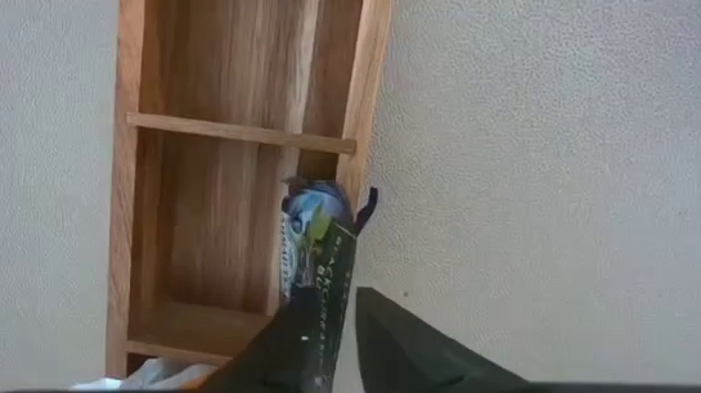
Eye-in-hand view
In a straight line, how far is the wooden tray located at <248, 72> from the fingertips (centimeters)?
10.1 centimeters
